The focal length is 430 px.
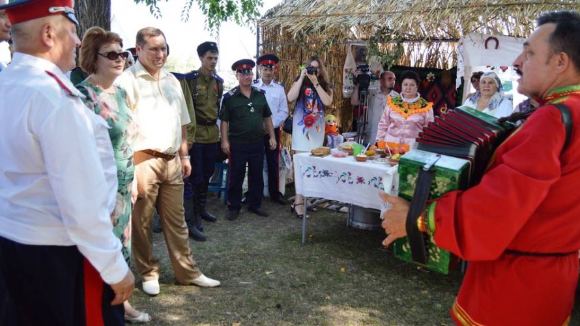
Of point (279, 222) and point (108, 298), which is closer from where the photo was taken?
point (108, 298)

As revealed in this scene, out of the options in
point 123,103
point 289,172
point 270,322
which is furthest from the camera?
point 289,172

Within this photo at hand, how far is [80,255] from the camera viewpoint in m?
1.59

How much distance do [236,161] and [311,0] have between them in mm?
3447

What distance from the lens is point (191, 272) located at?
11.6 feet

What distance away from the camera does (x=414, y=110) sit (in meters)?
4.84

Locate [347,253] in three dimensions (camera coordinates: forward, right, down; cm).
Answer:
(442, 60, 95)

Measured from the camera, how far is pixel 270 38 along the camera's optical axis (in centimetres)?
754

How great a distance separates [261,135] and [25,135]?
4.23 metres

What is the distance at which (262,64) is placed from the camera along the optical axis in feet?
20.2

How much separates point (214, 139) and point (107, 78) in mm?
2691

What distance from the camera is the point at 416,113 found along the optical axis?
15.8 ft

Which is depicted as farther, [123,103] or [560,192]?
[123,103]

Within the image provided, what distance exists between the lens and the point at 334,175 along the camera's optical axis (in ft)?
14.0

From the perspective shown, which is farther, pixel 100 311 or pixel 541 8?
pixel 541 8

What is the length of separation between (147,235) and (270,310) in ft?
3.64

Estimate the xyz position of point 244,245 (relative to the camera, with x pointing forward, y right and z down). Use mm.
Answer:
(4621, -498, 894)

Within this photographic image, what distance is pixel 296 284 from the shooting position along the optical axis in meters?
3.70

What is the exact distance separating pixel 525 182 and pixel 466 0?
5341 millimetres

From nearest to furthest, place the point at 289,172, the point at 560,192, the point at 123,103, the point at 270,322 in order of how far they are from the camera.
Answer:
the point at 560,192 < the point at 123,103 < the point at 270,322 < the point at 289,172

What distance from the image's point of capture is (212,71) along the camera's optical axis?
5.10 meters

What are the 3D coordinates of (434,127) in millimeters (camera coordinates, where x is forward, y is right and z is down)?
(1548, 527, -130)

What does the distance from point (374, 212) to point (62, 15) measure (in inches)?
153
